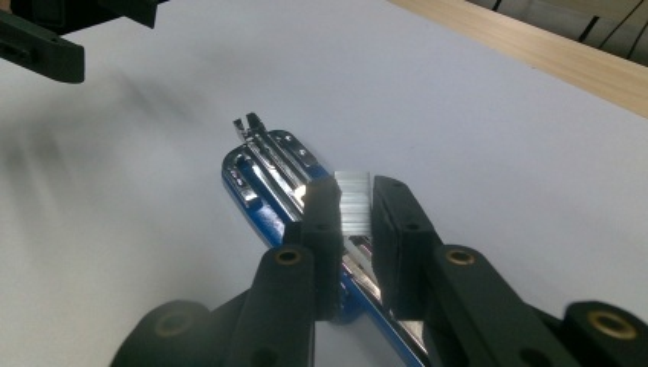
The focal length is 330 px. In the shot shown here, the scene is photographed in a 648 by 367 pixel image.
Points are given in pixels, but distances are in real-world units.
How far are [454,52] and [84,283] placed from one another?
0.332m

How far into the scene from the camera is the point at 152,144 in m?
0.261

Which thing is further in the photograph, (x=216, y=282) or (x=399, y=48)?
(x=399, y=48)

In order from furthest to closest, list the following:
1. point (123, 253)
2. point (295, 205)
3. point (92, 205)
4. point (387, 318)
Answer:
point (92, 205) > point (123, 253) > point (295, 205) > point (387, 318)

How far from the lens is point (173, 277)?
188 millimetres

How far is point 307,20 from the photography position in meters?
0.367

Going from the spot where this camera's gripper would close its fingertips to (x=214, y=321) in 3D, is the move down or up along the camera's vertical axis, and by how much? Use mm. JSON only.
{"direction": "down", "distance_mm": 18}

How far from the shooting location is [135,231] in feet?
0.689

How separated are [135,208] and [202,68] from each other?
0.546 feet

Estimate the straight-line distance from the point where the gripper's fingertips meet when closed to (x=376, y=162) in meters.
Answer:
0.121

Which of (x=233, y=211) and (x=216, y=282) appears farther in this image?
(x=233, y=211)

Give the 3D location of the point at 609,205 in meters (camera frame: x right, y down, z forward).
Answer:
(0.166, 0.013, 0.192)

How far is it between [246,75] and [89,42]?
22.1cm

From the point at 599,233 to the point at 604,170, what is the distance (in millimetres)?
50

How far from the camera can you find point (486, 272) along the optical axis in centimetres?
6.4

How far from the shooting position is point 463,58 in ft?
0.967

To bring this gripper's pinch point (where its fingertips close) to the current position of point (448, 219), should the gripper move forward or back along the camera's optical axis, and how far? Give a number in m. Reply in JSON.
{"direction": "forward", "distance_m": 0.083}

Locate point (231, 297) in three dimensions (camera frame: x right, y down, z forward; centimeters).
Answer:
(-4.9, 6.1, 17.8)

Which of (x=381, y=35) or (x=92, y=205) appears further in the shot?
(x=381, y=35)

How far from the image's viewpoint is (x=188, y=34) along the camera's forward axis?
372mm

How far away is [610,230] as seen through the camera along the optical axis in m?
0.183

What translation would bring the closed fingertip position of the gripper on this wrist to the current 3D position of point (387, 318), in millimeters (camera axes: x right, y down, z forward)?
(16, 47, 18)

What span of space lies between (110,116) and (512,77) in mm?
344

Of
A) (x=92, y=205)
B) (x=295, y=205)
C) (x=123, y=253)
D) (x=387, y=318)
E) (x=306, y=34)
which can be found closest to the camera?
(x=387, y=318)

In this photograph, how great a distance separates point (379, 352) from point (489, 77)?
0.235 m

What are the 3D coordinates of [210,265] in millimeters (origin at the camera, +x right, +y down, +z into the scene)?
(-65, 47, 191)

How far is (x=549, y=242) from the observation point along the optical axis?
18.1cm
